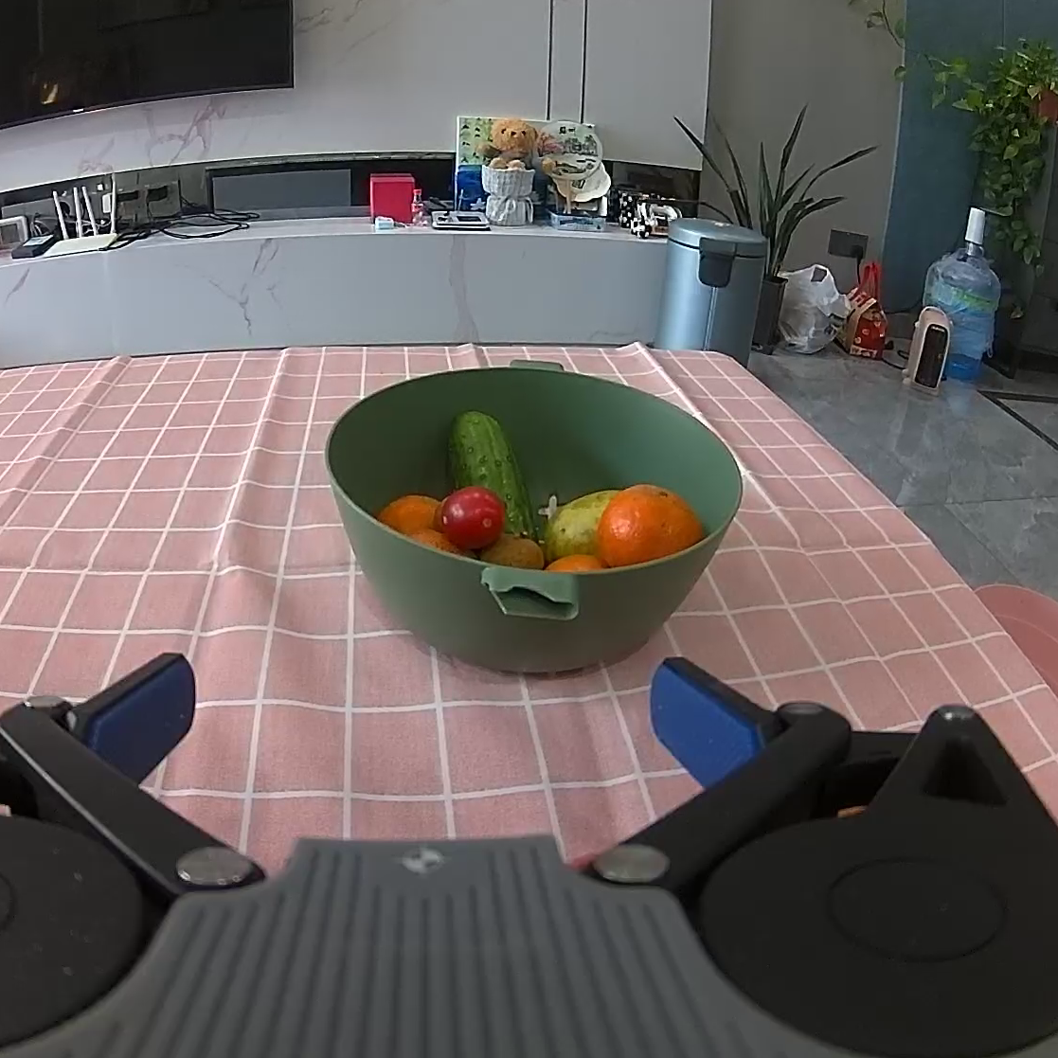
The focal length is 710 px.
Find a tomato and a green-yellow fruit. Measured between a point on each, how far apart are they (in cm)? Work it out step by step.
Tomato: at (471, 518), depth ≈ 28.5 cm
Green-yellow fruit: at (570, 531), depth ≈ 30.8 cm
Difference in the image plane ≈ 4.6 cm
Depth difference = 30.8 - 28.5 = 2.3 cm
Distance = sqrt(difference in the image plane^2 + depth difference^2) = sqrt(4.6^2 + 2.3^2) = 5.1 cm
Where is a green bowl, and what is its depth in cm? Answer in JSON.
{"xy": [581, 433], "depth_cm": 39.6}
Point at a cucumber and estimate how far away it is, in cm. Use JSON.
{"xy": [481, 458], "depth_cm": 35.6}
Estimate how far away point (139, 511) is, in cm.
41.1
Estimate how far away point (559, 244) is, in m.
1.681
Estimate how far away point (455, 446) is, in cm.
37.3
